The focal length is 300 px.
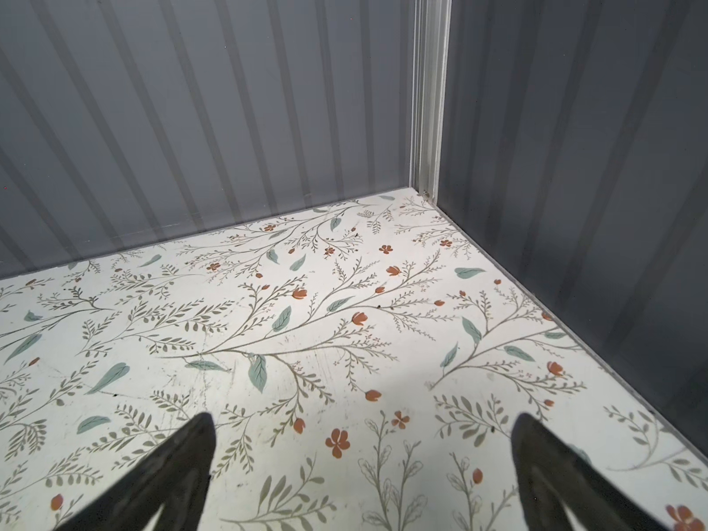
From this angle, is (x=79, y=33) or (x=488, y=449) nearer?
(x=488, y=449)

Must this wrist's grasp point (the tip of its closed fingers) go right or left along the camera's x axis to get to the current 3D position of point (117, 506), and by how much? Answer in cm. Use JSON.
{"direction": "left", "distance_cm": 5.3}

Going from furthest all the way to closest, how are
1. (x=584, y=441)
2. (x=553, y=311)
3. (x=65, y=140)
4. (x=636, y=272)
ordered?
(x=65, y=140), (x=553, y=311), (x=636, y=272), (x=584, y=441)

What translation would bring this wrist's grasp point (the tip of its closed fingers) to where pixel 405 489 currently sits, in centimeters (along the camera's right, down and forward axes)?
(2.7, 7.7, 8.4)

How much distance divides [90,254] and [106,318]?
0.610 feet

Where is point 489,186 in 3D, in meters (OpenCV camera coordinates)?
(0.172, -0.093, 0.368)

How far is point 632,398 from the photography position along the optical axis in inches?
8.04

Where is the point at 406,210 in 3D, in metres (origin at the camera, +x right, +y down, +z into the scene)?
(0.078, -0.075, 0.431)

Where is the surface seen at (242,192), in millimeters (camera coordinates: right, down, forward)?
(-164, -102, 449)

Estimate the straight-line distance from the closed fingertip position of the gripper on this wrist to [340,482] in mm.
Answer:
119

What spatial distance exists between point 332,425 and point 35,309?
0.351 metres

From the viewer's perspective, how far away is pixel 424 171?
1.585ft

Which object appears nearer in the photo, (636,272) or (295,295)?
(636,272)

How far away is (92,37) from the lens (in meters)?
0.325

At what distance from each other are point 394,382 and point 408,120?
0.376m

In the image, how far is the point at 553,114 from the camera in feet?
0.877

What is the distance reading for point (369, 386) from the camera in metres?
0.231

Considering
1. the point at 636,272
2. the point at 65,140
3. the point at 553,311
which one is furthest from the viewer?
the point at 65,140

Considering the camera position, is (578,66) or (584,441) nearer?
(584,441)

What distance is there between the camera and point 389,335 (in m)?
0.267

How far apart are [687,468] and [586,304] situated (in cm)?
13.1

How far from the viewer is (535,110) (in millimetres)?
283

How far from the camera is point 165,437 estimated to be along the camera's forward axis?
0.715 feet

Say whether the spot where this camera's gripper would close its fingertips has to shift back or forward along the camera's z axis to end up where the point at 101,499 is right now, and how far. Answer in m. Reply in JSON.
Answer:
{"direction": "back", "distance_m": 0.029}

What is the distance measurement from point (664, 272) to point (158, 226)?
1.857ft

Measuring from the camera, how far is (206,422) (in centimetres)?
9.3

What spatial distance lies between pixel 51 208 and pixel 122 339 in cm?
24.5
